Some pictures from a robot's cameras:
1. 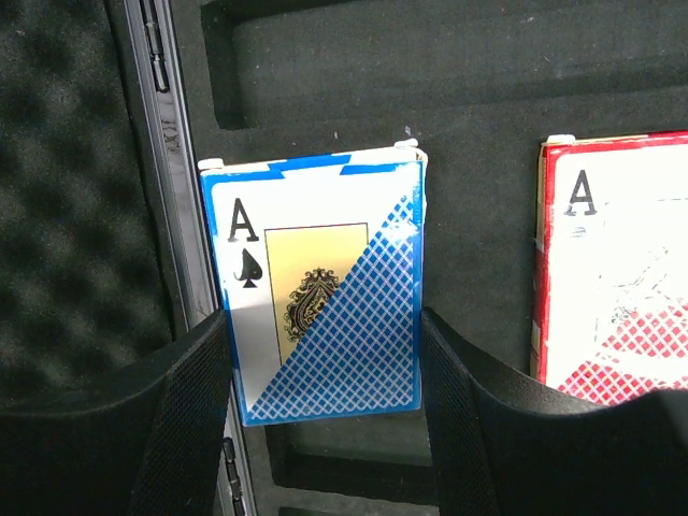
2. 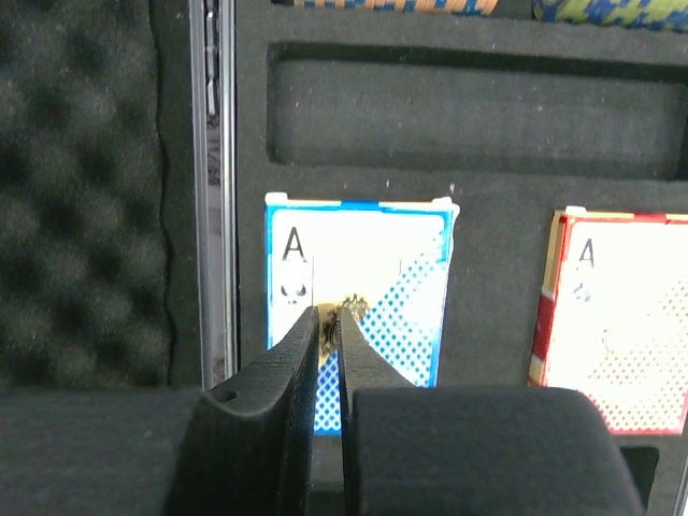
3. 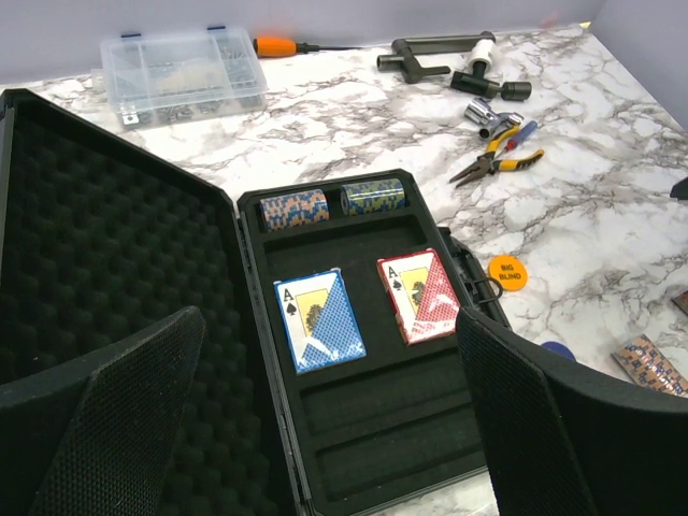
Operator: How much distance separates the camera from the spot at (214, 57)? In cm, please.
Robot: Its depth is about 60.0 cm.
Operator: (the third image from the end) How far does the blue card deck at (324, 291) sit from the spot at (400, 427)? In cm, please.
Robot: 5.6 cm or so.
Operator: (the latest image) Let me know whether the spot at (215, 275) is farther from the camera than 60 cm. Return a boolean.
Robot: False
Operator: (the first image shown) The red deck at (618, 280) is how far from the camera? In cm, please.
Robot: The red deck at (618, 280) sits about 12.7 cm away.
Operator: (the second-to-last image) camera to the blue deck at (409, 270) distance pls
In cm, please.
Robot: I'd estimate 15.0 cm.
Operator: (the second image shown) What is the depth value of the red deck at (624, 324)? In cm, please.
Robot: Looks like 16.1 cm.
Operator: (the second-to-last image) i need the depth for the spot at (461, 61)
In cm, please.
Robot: 15.7 cm, roughly.
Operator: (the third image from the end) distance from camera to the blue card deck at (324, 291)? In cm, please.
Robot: The blue card deck at (324, 291) sits about 12.9 cm away.
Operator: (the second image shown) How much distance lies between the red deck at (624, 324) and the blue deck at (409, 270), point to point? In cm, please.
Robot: Straight line: 8.8 cm.
